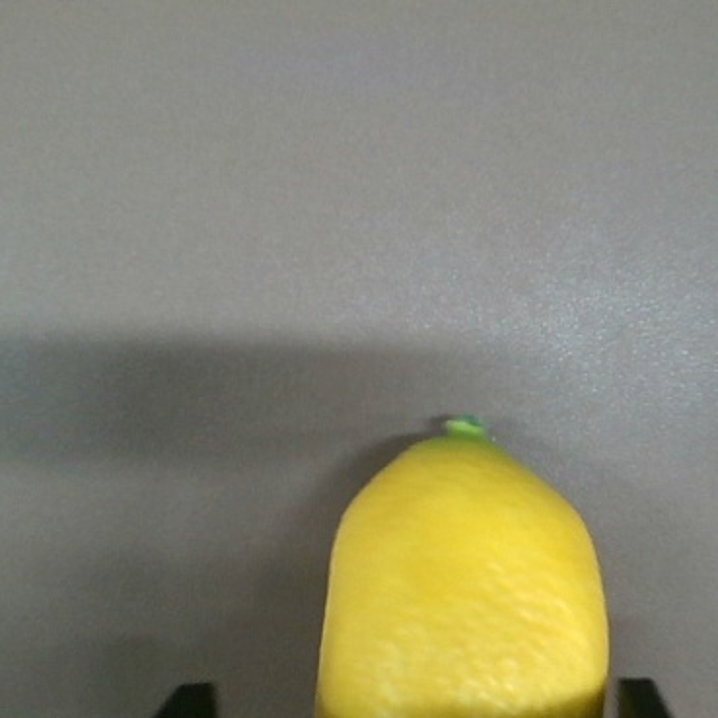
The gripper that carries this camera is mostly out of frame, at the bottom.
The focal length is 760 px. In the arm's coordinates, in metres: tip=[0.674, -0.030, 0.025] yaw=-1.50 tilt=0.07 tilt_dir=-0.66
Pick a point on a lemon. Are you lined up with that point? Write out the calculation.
Lemon: at (464, 635)
Going straight down, the gripper lands at: (418, 697)
Gap right in the image: about 0.008 m
Gap up in the image: about 0.026 m
Image right, in the arm's axes = (cos(yaw), sin(yaw)) = (cos(-1.50), sin(-1.50)) = (0.071, -0.997)
Image up, in the arm's axes = (-sin(yaw), cos(yaw)) = (0.997, 0.071)
Move = gap right * image right + gap up * image up = 0.008 * (0.071, -0.997) + 0.026 * (0.997, 0.071) = (0.026, -0.006) m
Target = tip + move = (0.674, -0.030) + (0.026, -0.006) = (0.700, -0.036) m
Length of the move = sqrt(0.026^2 + (-0.006)^2) = 0.027 m
Lined up (within 0.02 m)? 0.027 >= 0.02, so no
